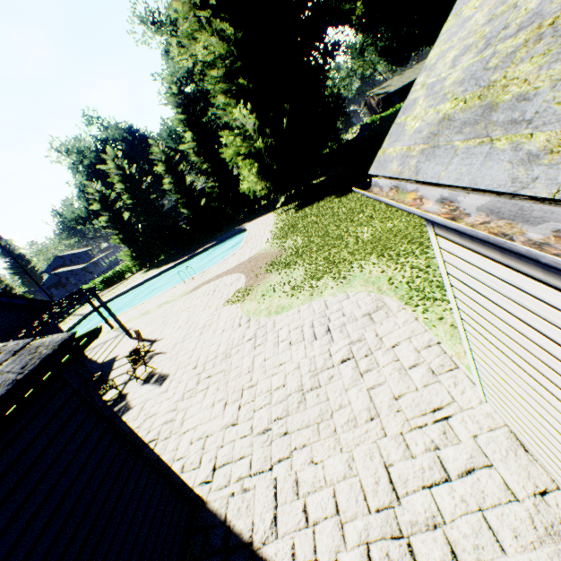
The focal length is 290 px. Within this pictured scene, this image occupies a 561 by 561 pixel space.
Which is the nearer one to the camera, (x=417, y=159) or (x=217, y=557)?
(x=417, y=159)

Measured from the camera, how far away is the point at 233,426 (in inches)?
234

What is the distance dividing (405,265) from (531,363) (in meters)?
5.95

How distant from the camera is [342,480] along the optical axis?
13.2ft

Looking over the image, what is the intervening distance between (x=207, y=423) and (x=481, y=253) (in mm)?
6244

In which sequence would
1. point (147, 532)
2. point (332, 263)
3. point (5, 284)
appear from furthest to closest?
point (5, 284), point (332, 263), point (147, 532)

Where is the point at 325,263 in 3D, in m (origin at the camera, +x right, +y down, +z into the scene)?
(1.72, -0.67, 10.97)

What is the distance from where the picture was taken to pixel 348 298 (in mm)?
8071

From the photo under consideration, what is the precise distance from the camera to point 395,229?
1048 centimetres

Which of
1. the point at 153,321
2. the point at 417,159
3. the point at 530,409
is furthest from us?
the point at 153,321

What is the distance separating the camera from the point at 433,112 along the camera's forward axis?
2.50 metres

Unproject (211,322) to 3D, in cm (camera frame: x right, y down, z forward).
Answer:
(-275, 167, 1145)

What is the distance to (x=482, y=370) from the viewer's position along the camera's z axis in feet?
11.9

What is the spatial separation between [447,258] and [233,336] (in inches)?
295

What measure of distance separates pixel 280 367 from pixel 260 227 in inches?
752

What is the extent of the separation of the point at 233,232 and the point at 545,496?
2829cm

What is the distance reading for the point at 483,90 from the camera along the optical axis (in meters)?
1.94

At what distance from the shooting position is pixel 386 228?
36.4 feet

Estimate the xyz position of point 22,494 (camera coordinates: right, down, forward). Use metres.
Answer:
(-2.54, 2.11, 2.79)

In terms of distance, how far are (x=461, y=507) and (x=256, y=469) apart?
2.99 m

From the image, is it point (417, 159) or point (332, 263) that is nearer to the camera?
point (417, 159)

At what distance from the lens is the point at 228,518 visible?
14.2 feet

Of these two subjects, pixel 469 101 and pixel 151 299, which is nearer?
pixel 469 101
